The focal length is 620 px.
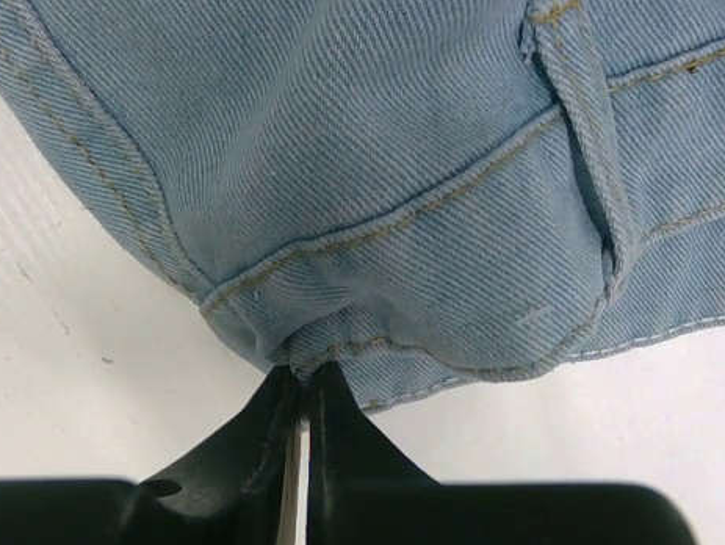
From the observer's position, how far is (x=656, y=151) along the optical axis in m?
0.132

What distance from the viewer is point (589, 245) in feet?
0.420

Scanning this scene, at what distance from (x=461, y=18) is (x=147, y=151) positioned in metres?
0.063

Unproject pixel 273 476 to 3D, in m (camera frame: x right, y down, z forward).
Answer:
(-0.012, 0.026, 0.078)

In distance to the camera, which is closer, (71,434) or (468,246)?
(468,246)

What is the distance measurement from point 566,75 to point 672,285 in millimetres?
66

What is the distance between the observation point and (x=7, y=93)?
4.50 inches

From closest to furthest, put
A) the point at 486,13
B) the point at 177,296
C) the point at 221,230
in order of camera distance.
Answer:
the point at 486,13, the point at 221,230, the point at 177,296

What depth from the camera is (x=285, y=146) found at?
0.115 meters

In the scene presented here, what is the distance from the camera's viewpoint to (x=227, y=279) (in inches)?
5.26

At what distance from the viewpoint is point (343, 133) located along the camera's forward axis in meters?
0.113

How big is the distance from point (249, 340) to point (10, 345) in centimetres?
6.3

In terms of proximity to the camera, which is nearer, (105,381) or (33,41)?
(33,41)

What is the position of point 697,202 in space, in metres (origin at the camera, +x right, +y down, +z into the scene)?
(0.074, -0.015, 0.140)

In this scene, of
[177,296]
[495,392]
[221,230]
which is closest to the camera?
[221,230]

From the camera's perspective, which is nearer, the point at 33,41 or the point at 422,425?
the point at 33,41

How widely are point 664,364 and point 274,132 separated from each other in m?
0.131

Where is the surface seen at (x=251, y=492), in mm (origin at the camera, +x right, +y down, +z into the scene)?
(-13, 25, 70)

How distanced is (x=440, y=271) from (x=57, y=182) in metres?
0.085

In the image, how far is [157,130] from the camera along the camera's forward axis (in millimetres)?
119

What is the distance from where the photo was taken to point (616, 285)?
14.0cm

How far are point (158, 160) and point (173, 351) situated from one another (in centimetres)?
5.6

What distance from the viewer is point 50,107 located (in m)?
0.115
